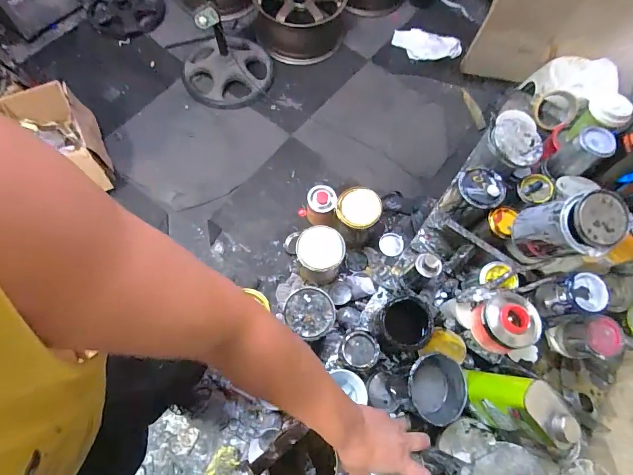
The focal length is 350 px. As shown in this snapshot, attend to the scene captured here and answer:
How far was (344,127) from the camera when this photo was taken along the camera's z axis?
5.645 feet

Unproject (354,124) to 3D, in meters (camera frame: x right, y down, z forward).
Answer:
(0.187, -0.548, 1.756)

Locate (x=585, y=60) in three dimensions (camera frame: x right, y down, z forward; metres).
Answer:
(1.267, -0.829, 1.689)

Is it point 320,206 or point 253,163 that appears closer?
point 320,206

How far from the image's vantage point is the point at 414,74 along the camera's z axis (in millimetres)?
1897

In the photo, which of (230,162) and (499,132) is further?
(230,162)

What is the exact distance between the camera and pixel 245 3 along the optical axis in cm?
206.0

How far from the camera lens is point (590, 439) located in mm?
684

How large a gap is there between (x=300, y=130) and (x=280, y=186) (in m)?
0.297

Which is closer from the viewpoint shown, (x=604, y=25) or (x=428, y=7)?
(x=604, y=25)

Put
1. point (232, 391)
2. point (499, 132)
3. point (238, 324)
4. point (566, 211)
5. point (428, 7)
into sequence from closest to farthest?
point (238, 324) → point (566, 211) → point (499, 132) → point (232, 391) → point (428, 7)

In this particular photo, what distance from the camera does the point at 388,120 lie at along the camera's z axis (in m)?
1.780

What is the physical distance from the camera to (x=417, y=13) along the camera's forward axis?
2177 millimetres

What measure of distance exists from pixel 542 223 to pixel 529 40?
1.529 m

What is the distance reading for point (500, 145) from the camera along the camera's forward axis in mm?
767

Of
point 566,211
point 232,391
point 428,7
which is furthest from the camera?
point 428,7

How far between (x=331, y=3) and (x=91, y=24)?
1.198 metres

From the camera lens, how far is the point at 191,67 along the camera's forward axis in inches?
69.82

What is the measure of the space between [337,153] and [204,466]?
4.398 feet

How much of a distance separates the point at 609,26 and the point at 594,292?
64.48 inches

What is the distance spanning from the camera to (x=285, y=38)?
1.855 m

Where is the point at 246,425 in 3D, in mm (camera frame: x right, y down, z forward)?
(-239, 643, 1177)

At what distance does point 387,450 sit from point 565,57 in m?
1.988
